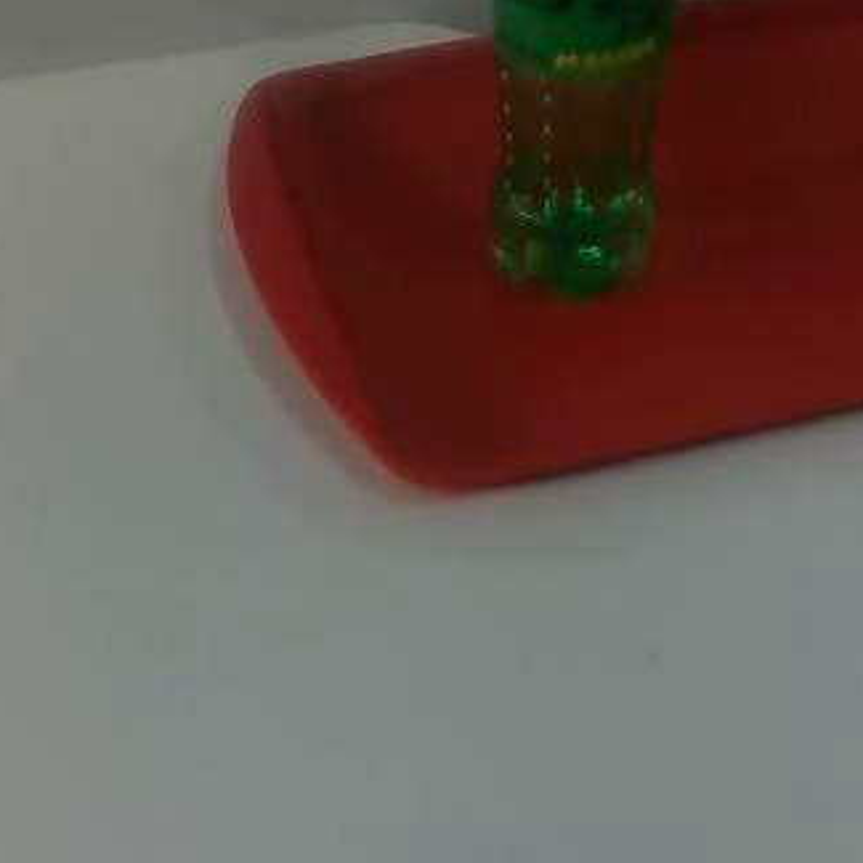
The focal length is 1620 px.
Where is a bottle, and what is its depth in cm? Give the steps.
Pixel: (582, 38)
Edges: (503, 135), (651, 135)
Size in pixels = 651 - 503 = 148 px
True size ≈ 5.2 cm
Distance = focal length · true size / size in pixels = 1620 · 5.2 / 148 = 56.9 cm
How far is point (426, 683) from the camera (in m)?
0.503
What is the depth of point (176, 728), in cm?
49.3
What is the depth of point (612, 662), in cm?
50.7
